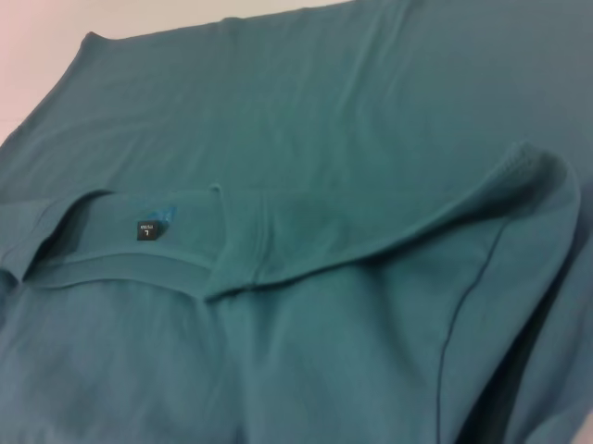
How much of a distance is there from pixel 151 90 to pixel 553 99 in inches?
14.00

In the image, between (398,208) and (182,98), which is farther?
(182,98)

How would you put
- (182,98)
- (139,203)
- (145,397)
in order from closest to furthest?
1. (145,397)
2. (139,203)
3. (182,98)

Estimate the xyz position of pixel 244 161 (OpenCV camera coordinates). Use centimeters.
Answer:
(-4.3, -4.6, 41.4)

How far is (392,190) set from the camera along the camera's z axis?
34.4 centimetres

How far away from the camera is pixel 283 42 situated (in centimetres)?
51.5

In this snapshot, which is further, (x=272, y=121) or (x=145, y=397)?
(x=272, y=121)

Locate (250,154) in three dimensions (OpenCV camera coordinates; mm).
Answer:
(-38, -52, 417)

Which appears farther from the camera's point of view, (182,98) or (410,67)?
(182,98)

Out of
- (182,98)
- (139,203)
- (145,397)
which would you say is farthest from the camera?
(182,98)

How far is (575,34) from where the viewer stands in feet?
1.268

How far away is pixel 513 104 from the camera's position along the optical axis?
0.360m

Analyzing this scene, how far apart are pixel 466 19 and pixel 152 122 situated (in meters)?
0.275

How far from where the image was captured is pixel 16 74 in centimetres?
68.2

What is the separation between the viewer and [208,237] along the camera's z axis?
1.219 feet

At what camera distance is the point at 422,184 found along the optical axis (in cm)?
33.9

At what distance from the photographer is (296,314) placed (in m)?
0.306

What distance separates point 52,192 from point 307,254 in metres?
0.257

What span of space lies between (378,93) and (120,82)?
289 mm

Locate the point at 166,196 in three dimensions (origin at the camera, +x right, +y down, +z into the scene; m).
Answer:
(-0.100, -0.020, 0.413)

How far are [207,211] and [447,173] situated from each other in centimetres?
16.2

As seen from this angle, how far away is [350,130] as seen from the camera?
397 mm

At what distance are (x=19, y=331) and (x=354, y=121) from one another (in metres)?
0.269
